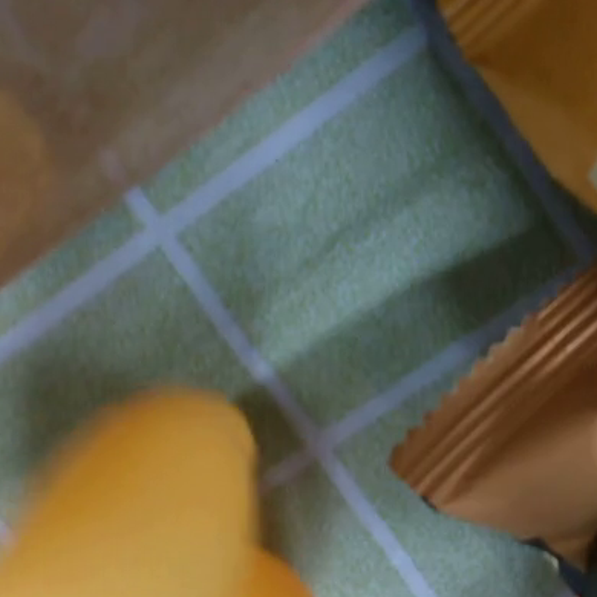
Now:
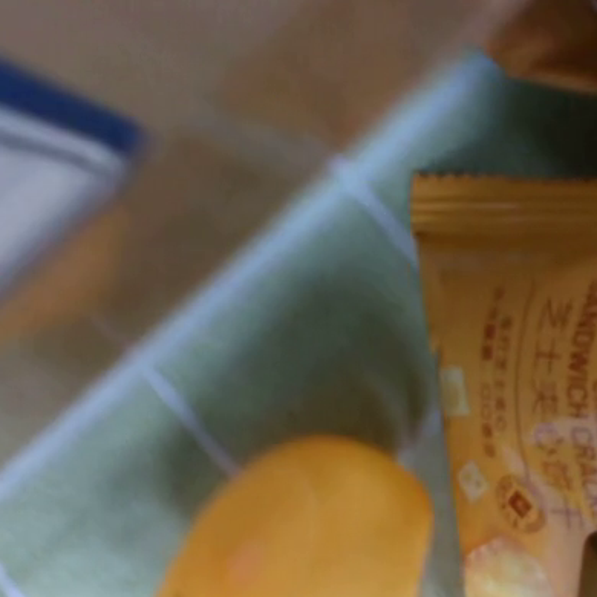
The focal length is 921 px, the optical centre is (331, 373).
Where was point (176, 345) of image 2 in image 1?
[242, 182]
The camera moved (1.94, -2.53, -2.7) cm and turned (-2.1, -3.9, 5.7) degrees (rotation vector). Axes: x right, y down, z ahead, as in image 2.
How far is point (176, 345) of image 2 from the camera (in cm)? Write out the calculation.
Match in image 1: (242, 182)
Lens distortion: small
With the camera's turn undone = (242, 182) rotated by (2.1, 3.9, -5.7) degrees = (284, 154)
Shift in y = 154 − 345 = -191 px
Pixels from centre = 154 − 373 = -219 px
Depth = (focal length × move down − pixels from centre × move ahead) / shift = (921 × (-2.53) − (-219) × (-2.7)) / (-191) = (-2330.13 − 591.3) / (-191) = -2921.43 / (-191) = 15.3 cm
